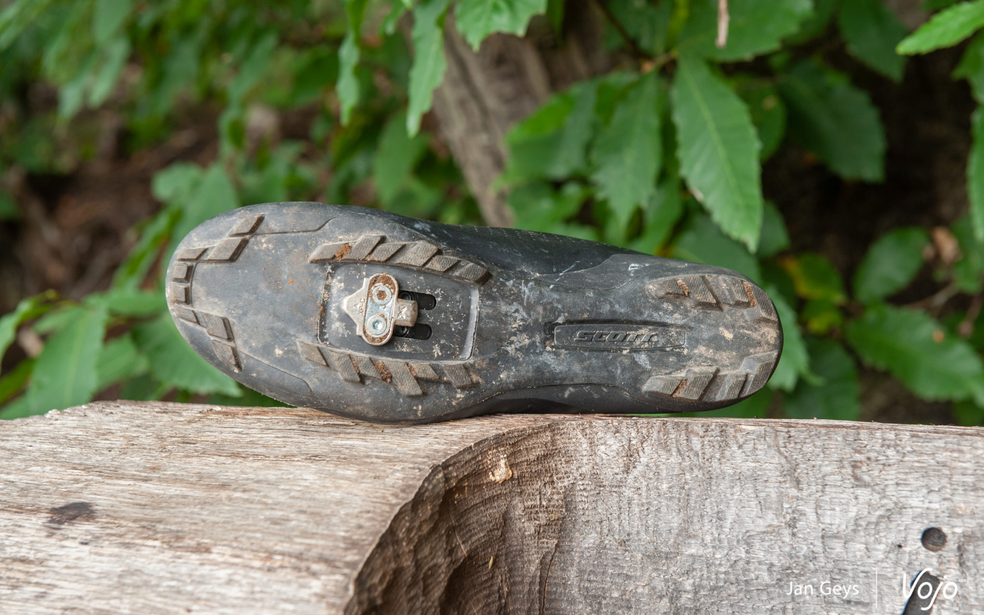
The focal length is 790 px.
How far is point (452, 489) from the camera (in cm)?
31.5
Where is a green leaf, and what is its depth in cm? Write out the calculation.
Location: (718, 151)
Edge pixels: (686, 56), (751, 249)
Apparent size = sqrt((751 - 686)^2 + (249 - 56)^2) = 204 px
True size ≈ 11.6 cm
Depth = focal length * true size / apparent size = 790 * 11.6 / 204 = 44.9 cm
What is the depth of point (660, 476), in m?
0.331
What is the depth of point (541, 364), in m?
0.373
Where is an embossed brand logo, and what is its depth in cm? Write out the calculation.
Location: (618, 337)
Edge pixels: (554, 336), (686, 338)
Apparent size = sqrt((686 - 554)^2 + (338 - 336)^2) = 132 px
True size ≈ 6.3 cm
Depth = focal length * true size / apparent size = 790 * 6.3 / 132 = 37.7 cm
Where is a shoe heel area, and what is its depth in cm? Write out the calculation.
Location: (719, 340)
Edge pixels: (706, 408), (733, 276)
Apparent size = sqrt((733 - 706)^2 + (408 - 276)^2) = 135 px
True size ≈ 6.4 cm
Depth = focal length * true size / apparent size = 790 * 6.4 / 135 = 37.5 cm
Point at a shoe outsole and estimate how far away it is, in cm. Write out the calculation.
Location: (472, 321)
Edge pixels: (166, 291), (781, 345)
Apparent size = sqrt((781 - 166)^2 + (345 - 291)^2) = 617 px
True size ≈ 28.7 cm
Depth = focal length * true size / apparent size = 790 * 28.7 / 617 = 36.7 cm
